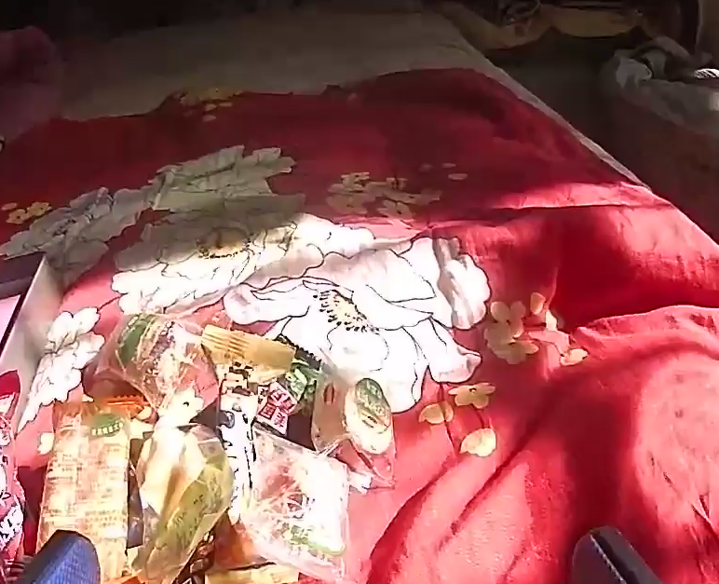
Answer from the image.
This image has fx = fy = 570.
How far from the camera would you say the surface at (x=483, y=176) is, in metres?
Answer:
I'd estimate 0.454 metres.
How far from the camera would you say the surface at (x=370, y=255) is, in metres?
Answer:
I'd estimate 0.337 metres.
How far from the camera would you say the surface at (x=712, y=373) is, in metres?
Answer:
I'd estimate 0.259 metres.
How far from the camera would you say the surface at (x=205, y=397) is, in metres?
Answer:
I'd estimate 0.284 metres.
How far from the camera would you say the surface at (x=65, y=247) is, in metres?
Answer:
I'd estimate 0.441 metres.
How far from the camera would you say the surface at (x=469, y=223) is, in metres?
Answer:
I'd estimate 0.366 metres.
